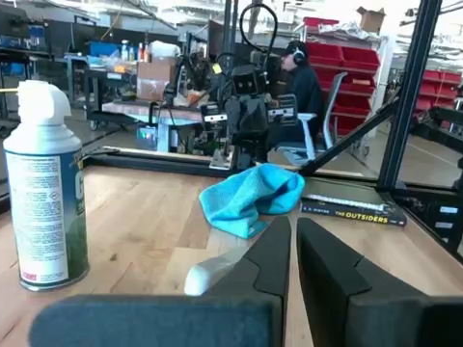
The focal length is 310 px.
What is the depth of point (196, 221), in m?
0.52
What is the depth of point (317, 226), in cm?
9.6
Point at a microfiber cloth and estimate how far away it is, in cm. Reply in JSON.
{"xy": [262, 191], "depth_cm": 54.7}
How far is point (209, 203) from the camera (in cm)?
54.5
